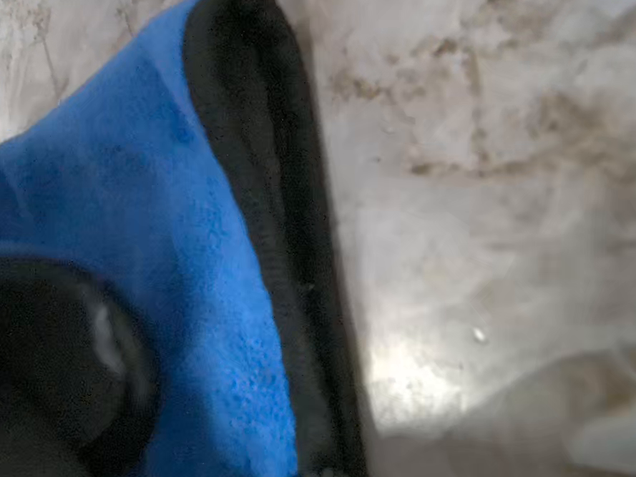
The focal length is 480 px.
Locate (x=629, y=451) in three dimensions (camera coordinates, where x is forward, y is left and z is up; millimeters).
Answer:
(67, -43, -27)

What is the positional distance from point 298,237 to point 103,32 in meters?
0.103

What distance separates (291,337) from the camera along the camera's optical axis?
0.093 metres

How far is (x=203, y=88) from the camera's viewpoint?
0.309ft

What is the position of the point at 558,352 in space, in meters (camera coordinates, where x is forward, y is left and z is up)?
(0.072, -0.036, -0.016)

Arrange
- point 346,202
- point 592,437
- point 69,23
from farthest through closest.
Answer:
point 69,23 → point 346,202 → point 592,437

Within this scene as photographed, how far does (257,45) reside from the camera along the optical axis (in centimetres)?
9.9

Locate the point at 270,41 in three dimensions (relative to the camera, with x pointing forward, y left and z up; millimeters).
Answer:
(97, 10, 37)

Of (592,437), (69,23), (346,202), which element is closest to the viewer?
(592,437)

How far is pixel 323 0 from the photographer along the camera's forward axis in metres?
0.095

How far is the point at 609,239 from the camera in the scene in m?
0.066

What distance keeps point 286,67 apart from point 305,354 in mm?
53

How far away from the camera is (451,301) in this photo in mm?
82

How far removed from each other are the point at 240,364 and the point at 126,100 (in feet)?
0.207

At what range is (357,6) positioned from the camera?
0.090 meters

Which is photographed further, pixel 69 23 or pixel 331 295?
pixel 69 23

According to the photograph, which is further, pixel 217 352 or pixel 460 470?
pixel 217 352

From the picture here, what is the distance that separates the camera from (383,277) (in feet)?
0.296

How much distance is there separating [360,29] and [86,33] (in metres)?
0.111

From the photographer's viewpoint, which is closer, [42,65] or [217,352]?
[217,352]

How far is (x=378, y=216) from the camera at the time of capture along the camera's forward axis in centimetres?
9.0

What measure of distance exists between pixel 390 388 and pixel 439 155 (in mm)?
41

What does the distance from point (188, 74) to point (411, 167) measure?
0.155 feet
